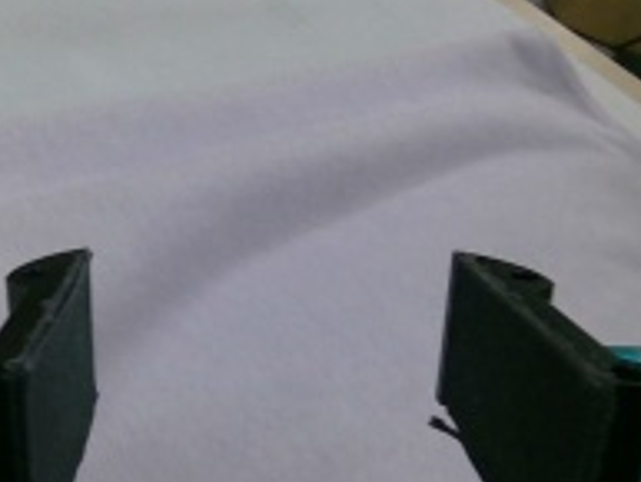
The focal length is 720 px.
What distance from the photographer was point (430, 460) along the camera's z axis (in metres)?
0.195

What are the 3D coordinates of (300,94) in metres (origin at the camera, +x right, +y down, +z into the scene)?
(-0.010, -0.061, 0.308)

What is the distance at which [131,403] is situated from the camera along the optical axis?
16.7 cm

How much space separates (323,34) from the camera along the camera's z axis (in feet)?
1.184

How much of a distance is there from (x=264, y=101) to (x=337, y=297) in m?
0.103

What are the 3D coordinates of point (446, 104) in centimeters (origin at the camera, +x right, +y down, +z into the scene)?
(5.7, -6.4, 35.7)

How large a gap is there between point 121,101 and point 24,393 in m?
0.203

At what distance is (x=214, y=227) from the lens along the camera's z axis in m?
0.225

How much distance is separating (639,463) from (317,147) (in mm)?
219

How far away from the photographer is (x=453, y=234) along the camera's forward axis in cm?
27.9

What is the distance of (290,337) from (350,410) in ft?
0.087

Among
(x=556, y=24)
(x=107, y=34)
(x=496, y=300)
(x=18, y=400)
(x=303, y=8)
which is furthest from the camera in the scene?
(x=556, y=24)

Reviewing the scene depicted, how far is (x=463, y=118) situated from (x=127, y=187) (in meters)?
0.186

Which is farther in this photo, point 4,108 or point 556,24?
point 556,24

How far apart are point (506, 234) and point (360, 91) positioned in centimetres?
9.2

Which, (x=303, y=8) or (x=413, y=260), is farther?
(x=303, y=8)

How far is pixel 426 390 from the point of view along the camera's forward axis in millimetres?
213

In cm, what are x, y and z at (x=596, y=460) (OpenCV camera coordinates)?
(2.7, 2.2, 7.5)

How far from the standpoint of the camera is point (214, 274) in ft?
0.692

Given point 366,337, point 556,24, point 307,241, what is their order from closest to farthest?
point 366,337
point 307,241
point 556,24

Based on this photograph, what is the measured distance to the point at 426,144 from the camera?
320 mm

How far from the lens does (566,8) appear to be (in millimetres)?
2687

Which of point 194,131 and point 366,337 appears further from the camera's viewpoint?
point 194,131
